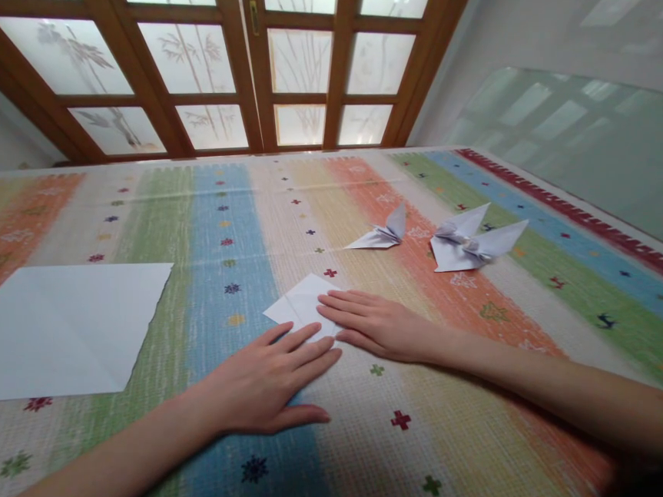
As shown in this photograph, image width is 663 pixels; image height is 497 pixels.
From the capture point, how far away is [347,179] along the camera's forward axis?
59.2cm

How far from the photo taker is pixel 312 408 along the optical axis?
21.3 centimetres

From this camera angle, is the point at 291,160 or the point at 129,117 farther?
the point at 129,117

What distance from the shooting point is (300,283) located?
0.344 meters

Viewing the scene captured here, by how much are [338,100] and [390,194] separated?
66.09 inches

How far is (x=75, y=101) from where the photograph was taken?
4.473 ft

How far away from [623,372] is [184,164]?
2.985 feet

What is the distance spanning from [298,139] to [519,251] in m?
1.988

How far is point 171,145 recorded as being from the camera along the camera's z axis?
5.665 ft

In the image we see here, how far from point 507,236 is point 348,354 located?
33.1cm

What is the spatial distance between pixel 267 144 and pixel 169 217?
1.804 m

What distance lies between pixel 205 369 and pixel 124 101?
2.132 metres

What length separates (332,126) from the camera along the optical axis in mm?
1938

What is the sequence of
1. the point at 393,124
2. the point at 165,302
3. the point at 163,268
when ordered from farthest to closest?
the point at 393,124 → the point at 163,268 → the point at 165,302

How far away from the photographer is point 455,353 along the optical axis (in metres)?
0.254

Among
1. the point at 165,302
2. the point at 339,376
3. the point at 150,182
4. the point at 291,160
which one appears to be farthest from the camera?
the point at 291,160

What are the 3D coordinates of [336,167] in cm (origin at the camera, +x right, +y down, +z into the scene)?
(1.1, -27.3, 63.8)

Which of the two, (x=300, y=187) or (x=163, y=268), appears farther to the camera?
(x=300, y=187)

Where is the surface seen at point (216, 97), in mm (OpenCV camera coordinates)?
(-744, -1276, 1573)

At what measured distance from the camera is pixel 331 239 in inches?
16.73

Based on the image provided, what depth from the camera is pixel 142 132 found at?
161.9 cm

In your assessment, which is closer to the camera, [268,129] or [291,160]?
[291,160]

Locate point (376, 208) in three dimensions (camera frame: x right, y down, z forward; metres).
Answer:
(0.091, -0.109, 0.513)
